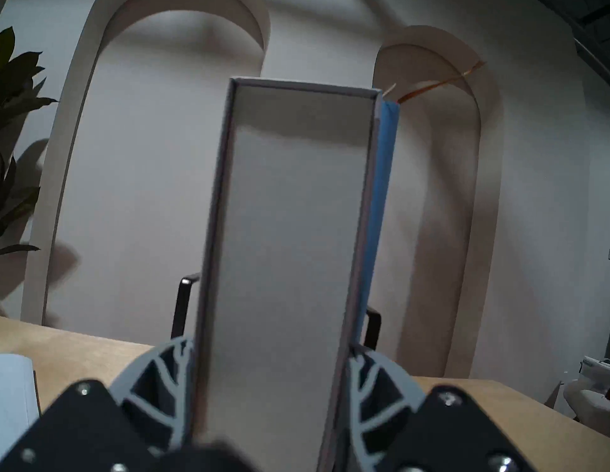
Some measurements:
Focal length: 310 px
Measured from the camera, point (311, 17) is 133.8 centimetres away.
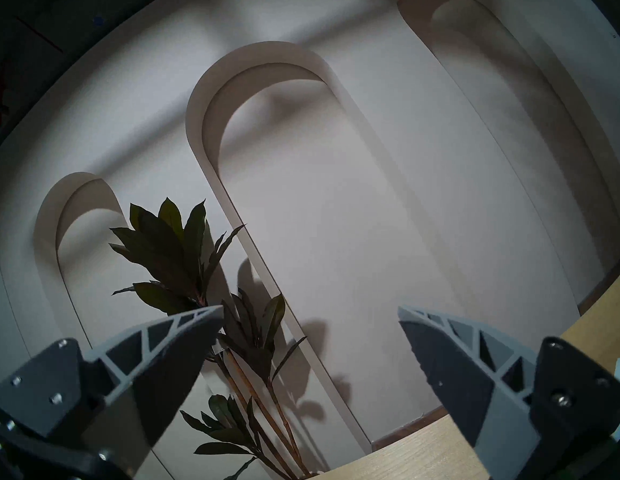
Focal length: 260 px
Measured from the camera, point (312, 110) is 139.4 centimetres away.
